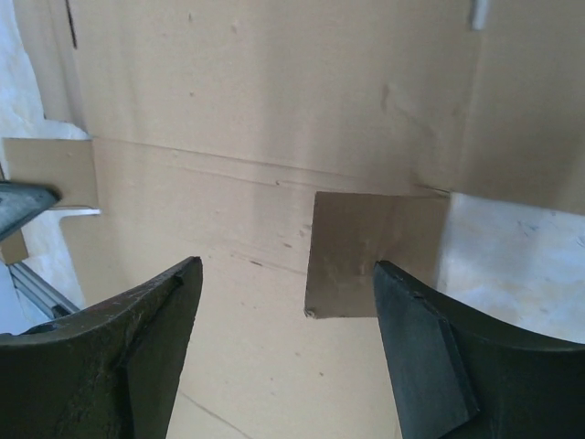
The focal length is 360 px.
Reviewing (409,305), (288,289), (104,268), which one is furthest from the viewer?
(104,268)

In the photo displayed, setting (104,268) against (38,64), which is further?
(104,268)

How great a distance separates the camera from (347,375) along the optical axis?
216 millimetres

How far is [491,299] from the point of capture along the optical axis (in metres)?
0.151

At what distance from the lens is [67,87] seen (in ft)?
1.044

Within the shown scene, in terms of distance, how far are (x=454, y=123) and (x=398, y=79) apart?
0.095 ft

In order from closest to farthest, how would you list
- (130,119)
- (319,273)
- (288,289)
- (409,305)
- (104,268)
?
(409,305) < (319,273) < (288,289) < (130,119) < (104,268)

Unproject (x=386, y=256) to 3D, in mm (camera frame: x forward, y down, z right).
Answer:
(147, 14, 39)

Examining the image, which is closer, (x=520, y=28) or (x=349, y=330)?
(x=520, y=28)

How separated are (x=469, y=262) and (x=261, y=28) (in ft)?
0.486

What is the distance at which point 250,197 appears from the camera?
0.220 metres

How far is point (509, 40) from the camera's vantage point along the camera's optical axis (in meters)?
0.120

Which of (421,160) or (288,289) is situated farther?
(288,289)

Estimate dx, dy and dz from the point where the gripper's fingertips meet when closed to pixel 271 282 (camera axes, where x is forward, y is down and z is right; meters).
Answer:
(0.082, 0.018, -0.010)

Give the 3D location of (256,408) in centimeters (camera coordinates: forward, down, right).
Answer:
(29.1, 15.2, -2.9)

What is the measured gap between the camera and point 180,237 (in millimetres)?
281

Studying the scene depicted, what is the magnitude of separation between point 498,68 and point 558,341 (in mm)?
97

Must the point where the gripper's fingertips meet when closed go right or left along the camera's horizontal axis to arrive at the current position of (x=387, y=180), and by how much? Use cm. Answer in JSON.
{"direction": "right", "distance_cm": 4.7}

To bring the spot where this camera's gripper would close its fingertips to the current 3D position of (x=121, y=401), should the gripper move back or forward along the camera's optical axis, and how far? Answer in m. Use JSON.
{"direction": "back", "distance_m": 0.069}

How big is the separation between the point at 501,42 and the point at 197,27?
0.518 feet

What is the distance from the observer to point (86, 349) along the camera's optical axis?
65 millimetres

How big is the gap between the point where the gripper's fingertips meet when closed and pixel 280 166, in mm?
71

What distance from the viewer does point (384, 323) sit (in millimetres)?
133

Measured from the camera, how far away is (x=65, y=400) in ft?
0.199

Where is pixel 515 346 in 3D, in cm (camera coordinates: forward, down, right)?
(6.3, 2.2, 4.0)

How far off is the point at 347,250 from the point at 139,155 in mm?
208

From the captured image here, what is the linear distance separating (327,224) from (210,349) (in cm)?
21.7
